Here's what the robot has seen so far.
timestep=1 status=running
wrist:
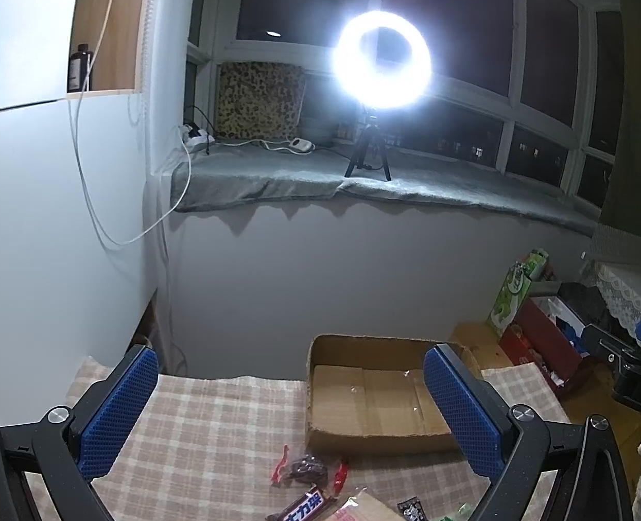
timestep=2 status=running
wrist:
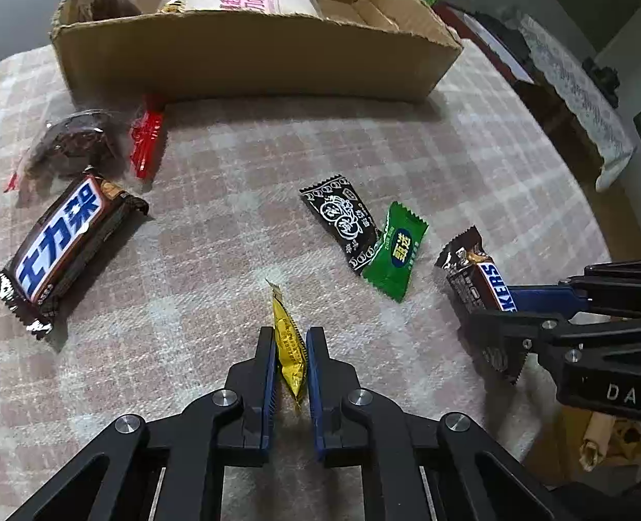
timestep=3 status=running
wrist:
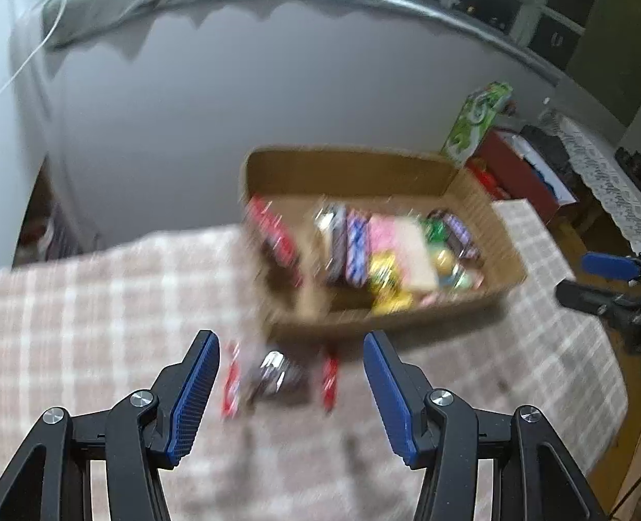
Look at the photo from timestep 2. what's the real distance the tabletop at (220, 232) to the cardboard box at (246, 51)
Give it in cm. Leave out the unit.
9.3

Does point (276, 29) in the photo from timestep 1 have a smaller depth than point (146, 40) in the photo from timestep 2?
No.

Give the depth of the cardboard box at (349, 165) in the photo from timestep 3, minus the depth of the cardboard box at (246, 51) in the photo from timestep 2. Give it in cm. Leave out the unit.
18.3

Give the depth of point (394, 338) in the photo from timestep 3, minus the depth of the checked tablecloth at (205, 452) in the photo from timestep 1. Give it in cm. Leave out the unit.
-5.0

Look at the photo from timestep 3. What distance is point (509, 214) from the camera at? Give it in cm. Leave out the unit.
42.5

